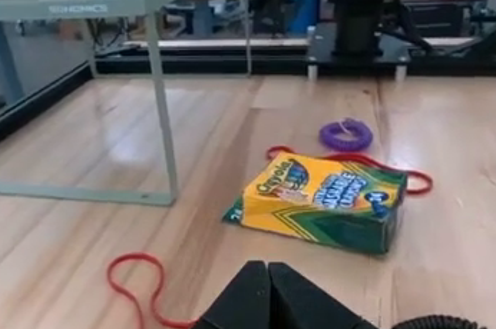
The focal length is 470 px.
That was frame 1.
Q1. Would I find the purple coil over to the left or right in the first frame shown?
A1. right

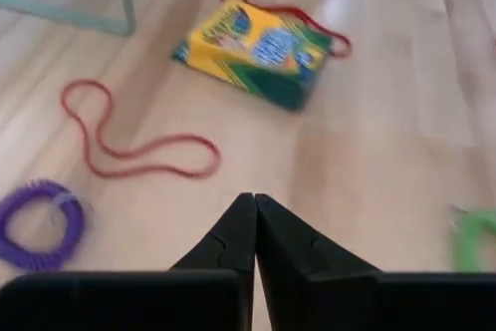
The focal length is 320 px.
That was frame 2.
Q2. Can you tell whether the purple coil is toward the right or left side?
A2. left

